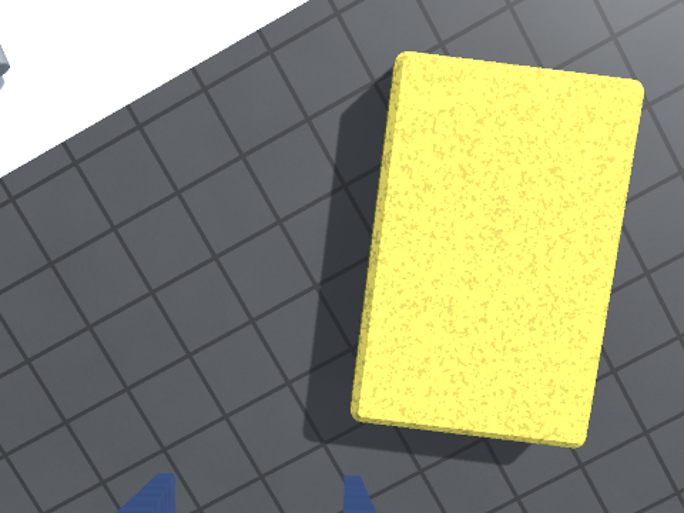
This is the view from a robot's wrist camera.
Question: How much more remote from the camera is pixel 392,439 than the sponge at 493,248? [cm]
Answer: 3.4

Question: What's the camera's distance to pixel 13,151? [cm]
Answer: 23.2

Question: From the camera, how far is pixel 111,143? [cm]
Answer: 23.0

